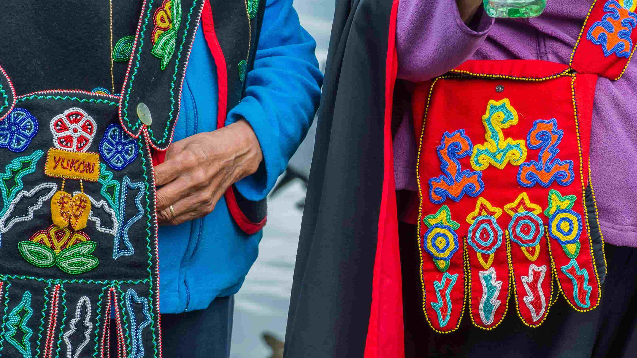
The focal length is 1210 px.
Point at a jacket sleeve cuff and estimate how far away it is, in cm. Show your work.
Pixel: (268, 148)
Endpoints: (251, 96), (264, 197)
Span in pixels = sqrt((264 - 251)^2 + (197 - 96)^2) = 102 px
Actual span: about 11.4 cm
Distance = focal length * actual span / span in pixels = 1210 * 11.4 / 102 = 135.2 cm
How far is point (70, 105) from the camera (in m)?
1.226
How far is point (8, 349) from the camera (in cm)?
121.4
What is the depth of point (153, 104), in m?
1.262
